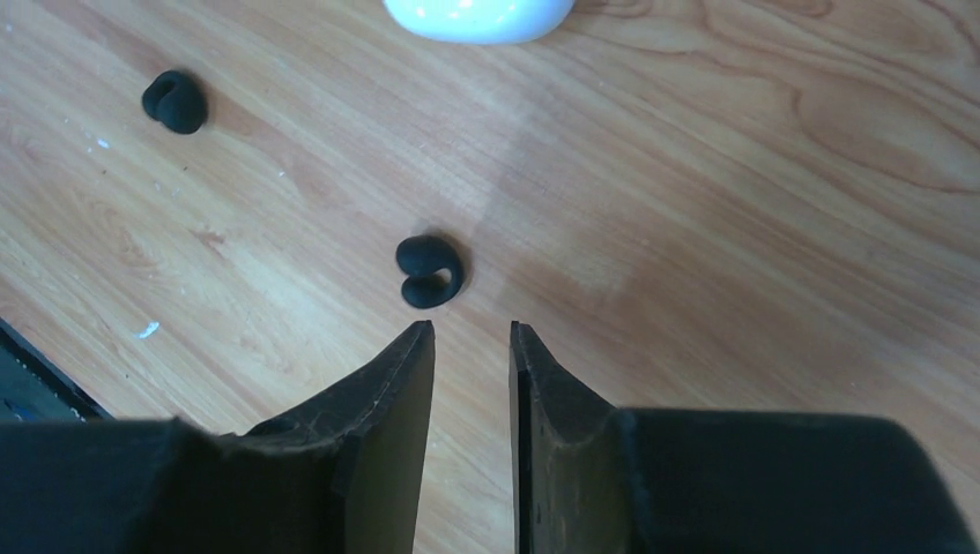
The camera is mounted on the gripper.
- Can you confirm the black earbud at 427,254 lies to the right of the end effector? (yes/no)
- no
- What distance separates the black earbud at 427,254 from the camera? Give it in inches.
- 6.5 inches
